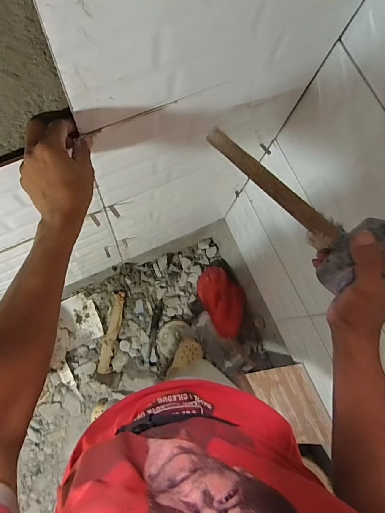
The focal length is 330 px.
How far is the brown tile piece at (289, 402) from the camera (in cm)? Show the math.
Endpoints: (277, 367), (329, 456)
True size ≈ 34.6 cm
Size in the image = √((329 − 277)² + (456 − 367)²) = 103 px
Depth = focal length × true size / size in the image = 330 × 34.6 / 103 = 110.9 cm
